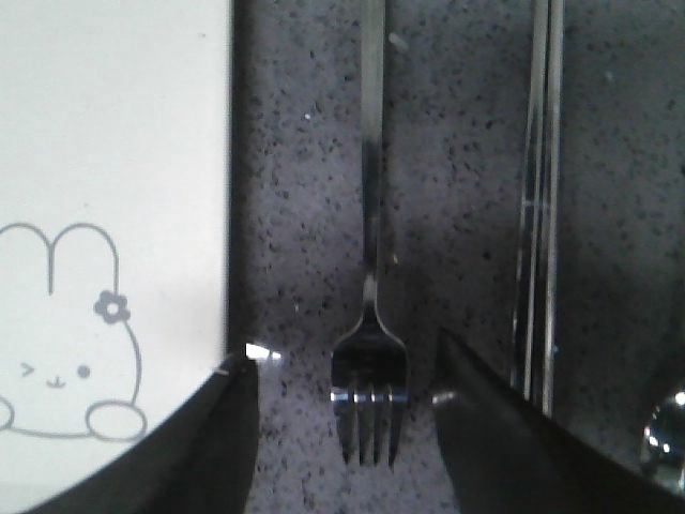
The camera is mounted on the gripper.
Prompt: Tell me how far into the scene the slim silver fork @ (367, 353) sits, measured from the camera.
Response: 17.0 cm

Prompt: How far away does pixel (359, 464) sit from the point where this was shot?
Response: 17.6 cm

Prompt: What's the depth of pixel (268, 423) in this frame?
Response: 17.8 cm

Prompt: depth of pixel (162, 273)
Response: 17.5 cm

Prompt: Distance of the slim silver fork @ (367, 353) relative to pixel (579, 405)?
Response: 7.1 cm

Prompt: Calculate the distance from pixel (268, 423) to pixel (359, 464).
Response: 3.3 cm

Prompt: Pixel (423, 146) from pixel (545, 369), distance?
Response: 8.3 cm

